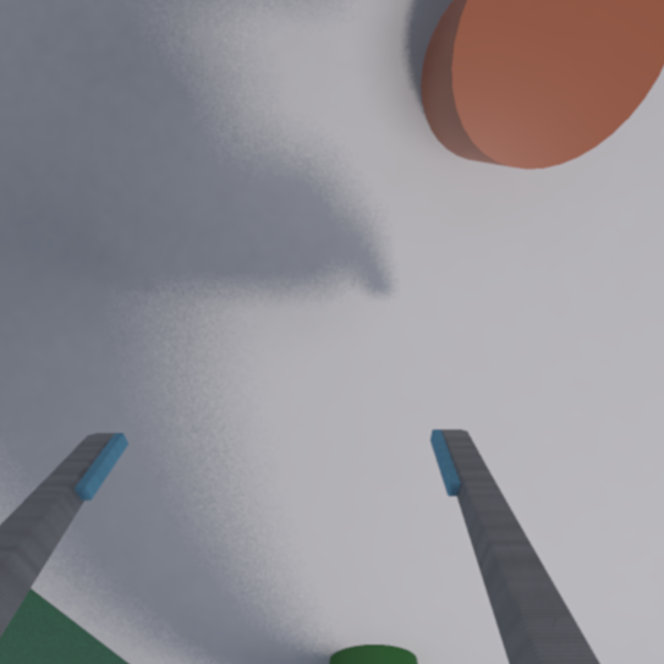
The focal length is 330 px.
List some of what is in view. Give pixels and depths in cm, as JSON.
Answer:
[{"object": "cylinder", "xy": [543, 69], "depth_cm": 7.2}]

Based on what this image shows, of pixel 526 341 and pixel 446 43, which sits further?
pixel 526 341

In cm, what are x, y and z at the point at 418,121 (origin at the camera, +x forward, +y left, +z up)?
(10.4, -2.8, 6.7)

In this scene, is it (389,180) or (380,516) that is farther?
(380,516)

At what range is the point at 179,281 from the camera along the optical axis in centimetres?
13.3

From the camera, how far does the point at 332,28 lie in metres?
0.093

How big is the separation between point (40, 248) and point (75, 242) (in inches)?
0.56

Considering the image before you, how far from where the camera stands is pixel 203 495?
205mm

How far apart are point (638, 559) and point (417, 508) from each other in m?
0.174

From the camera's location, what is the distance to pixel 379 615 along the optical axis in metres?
0.287

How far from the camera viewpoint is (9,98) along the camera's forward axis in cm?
10.3

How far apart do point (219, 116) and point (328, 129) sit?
0.035 metres

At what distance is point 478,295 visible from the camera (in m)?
0.134

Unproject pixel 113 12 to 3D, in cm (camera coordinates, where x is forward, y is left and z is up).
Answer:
(9.3, 6.1, 8.9)

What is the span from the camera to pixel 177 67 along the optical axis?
3.88 inches

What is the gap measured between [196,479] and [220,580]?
122 mm

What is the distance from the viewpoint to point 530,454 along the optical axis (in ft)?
0.594

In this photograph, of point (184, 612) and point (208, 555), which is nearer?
point (208, 555)
